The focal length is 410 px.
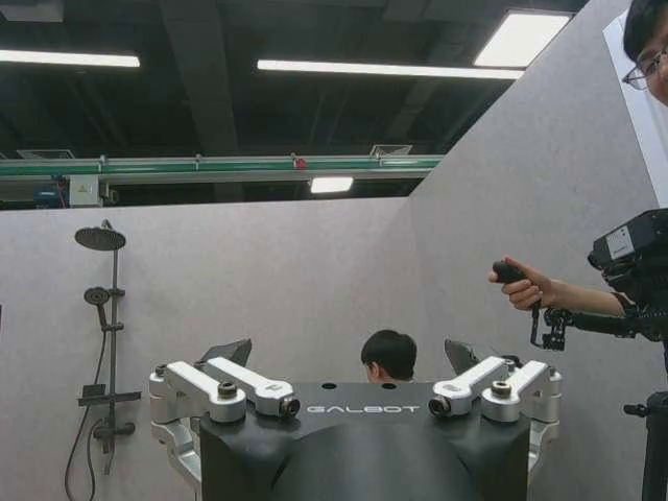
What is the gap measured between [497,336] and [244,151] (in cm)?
426.6

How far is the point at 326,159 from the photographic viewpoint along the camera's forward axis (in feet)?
14.84

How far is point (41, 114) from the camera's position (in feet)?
12.76

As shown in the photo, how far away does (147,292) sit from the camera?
2.29m

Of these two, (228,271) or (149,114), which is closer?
(228,271)

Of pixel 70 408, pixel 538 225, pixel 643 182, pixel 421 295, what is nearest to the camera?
pixel 643 182

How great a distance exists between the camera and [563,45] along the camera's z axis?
1.38 meters

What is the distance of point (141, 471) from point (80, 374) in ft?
1.94

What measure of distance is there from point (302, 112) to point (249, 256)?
10.201ft

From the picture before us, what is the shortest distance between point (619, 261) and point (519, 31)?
3.49 m

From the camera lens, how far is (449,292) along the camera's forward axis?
2251mm

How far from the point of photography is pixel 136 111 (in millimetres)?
4539

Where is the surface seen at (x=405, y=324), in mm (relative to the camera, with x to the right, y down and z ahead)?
(464, 434, 2505)

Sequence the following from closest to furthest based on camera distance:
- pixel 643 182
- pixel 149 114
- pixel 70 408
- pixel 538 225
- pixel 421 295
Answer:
1. pixel 643 182
2. pixel 538 225
3. pixel 70 408
4. pixel 421 295
5. pixel 149 114

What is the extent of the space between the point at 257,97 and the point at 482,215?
353.0 centimetres

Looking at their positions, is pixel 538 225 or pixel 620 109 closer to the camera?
pixel 620 109

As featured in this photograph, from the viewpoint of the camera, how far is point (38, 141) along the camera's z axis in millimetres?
4211

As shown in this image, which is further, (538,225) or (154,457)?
(154,457)

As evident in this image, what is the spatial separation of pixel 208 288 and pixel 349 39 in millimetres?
2848

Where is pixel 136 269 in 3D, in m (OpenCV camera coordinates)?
(-1.100, 0.093, 2.307)

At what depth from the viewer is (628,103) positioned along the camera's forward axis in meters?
1.16

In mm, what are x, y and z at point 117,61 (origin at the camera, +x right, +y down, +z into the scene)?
(-1706, -1546, 3243)

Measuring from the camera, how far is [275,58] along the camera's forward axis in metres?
3.45
